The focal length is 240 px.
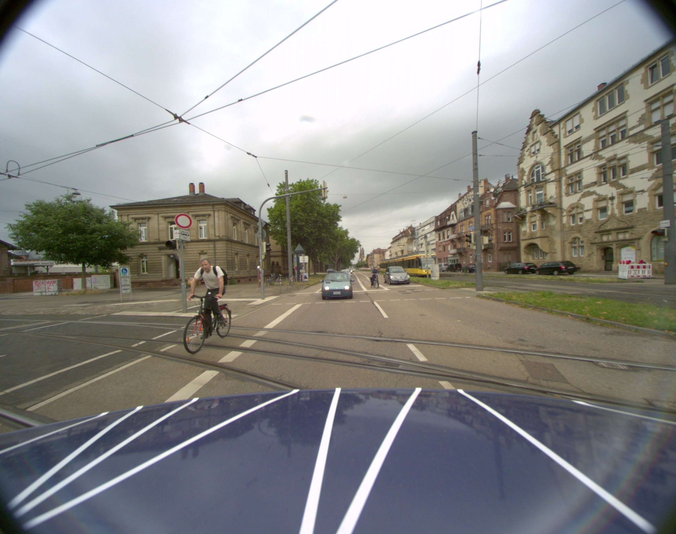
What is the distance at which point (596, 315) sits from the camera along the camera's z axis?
20.7 ft

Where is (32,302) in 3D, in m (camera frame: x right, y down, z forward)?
(-23.18, 2.49, 17.95)

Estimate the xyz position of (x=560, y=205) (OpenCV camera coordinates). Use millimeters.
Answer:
(26914, -7814, 28870)

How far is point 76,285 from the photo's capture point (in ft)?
90.7

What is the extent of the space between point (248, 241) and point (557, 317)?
33.9 metres

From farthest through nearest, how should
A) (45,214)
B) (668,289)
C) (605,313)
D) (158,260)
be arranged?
(158,260) → (45,214) → (668,289) → (605,313)

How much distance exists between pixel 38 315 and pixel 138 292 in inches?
479

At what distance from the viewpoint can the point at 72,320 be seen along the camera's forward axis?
9587 mm

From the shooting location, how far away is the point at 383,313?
863cm

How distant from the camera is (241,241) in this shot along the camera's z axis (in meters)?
31.5

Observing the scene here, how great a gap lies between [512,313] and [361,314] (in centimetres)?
500

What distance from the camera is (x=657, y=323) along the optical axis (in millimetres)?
5487

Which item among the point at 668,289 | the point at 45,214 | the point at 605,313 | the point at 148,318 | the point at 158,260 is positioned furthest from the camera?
the point at 158,260

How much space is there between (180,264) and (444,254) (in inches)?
2387

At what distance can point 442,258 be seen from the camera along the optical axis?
67264 millimetres

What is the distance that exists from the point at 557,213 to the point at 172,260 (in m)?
47.5

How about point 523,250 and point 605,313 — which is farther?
point 523,250

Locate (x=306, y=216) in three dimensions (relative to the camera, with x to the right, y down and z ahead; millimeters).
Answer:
(-5087, -8193, 36749)

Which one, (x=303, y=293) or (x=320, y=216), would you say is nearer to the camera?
(x=303, y=293)

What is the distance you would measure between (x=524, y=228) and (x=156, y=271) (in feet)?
162

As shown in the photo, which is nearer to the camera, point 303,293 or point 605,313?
point 605,313

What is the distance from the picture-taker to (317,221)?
136ft

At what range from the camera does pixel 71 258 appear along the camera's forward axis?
2090 centimetres
